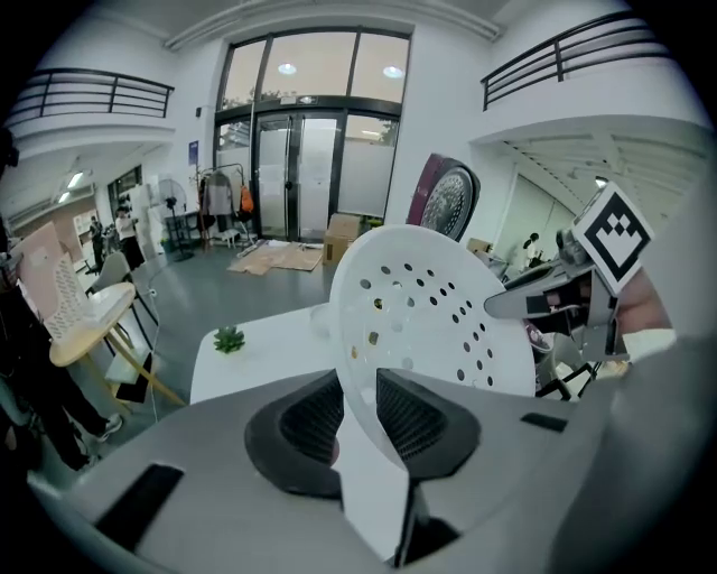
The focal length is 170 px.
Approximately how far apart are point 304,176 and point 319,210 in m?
0.654

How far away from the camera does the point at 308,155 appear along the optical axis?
2.369 metres

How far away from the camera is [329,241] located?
92.15 inches

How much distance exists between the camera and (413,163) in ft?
7.487

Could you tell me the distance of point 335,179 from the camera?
8.522 feet

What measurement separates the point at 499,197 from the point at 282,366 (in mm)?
3948

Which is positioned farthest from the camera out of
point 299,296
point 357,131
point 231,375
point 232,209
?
point 232,209

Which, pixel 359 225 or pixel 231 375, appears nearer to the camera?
pixel 231 375

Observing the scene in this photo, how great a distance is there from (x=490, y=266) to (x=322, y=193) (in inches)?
128.04

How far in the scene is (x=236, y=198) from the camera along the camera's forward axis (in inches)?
98.15

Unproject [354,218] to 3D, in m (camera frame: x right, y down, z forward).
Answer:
(-0.072, -1.116, 2.667)

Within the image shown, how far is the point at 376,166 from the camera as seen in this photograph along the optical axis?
8.233 ft

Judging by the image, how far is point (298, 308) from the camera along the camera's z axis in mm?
1640

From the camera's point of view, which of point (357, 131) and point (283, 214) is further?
point (283, 214)

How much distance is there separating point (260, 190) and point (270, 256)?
1.350 metres

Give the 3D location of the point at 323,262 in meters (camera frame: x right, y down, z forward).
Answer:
(-0.543, -0.348, 2.521)

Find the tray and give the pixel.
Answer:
[431,315]

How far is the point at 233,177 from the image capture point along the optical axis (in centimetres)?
227.8
